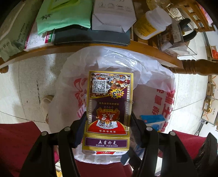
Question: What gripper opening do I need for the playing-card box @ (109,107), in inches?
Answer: around 2.2 inches

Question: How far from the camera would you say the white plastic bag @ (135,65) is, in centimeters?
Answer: around 10.8 centimeters

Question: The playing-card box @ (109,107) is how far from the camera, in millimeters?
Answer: around 103 millimeters

